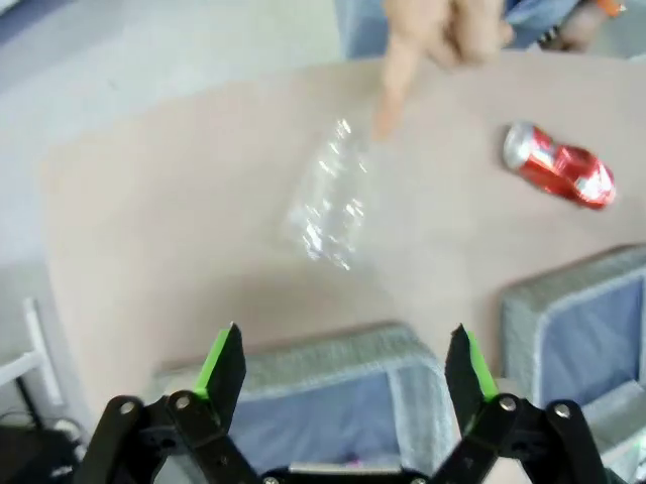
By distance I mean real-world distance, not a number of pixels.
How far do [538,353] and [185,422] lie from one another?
0.294 metres

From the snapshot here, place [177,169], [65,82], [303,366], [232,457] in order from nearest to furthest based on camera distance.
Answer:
[232,457] → [303,366] → [177,169] → [65,82]

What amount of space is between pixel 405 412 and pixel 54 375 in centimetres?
156.9

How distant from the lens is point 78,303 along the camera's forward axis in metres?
0.341

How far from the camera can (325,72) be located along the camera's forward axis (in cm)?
33.5

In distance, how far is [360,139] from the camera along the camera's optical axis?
34.0 cm

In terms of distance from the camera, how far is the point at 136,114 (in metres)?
0.331

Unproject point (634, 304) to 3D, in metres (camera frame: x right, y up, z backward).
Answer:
(0.403, -0.076, -0.354)

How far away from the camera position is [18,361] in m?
1.005

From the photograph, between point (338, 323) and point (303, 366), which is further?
point (338, 323)

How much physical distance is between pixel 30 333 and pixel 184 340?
4.753ft

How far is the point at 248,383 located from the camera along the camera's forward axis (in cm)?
27.8

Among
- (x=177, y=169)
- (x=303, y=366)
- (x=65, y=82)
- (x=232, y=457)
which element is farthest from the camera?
(x=65, y=82)

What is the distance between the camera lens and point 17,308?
1.186 metres

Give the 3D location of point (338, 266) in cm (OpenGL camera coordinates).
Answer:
(1.1, -1.9, -34.6)

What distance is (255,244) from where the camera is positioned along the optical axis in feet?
1.124

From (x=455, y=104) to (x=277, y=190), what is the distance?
7.90 inches

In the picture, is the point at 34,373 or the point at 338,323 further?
the point at 34,373

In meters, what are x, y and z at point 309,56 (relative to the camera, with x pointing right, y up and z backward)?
(-0.059, 0.646, -1.138)

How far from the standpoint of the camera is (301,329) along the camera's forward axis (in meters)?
0.349

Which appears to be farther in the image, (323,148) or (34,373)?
(34,373)

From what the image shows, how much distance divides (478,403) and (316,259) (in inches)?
10.06

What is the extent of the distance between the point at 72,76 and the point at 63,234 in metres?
1.268
